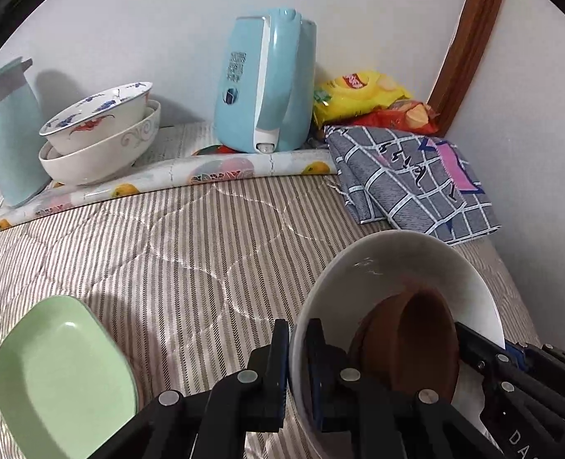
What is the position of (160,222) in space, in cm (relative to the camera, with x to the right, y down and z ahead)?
(-13.5, -1.1, 25.9)

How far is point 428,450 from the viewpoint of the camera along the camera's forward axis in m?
0.04

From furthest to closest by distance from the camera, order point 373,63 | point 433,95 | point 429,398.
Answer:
point 433,95, point 373,63, point 429,398

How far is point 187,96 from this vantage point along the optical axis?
0.39m

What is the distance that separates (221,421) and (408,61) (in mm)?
626

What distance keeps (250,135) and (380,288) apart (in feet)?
0.87

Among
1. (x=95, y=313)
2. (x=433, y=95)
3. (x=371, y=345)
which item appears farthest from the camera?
(x=433, y=95)

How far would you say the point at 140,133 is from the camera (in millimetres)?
262

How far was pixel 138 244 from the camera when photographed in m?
0.24

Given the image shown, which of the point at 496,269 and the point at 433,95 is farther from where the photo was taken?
the point at 433,95

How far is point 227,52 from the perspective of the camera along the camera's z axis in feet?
0.90

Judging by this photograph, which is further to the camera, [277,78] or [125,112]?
[125,112]

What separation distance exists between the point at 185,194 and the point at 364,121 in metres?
0.30

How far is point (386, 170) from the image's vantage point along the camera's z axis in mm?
267

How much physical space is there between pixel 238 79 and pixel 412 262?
0.943 ft

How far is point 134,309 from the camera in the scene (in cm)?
19.2

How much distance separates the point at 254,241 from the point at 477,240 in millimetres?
350

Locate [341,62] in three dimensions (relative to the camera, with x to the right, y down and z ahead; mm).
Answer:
(106, -329, 406)

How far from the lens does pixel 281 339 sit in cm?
9.1

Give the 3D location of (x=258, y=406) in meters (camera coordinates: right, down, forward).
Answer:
(-0.008, 0.053, 0.063)

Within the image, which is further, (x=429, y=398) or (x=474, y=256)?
(x=474, y=256)

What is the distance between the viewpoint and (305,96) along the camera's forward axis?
1.031 ft

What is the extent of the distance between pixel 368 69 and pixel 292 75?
309 mm
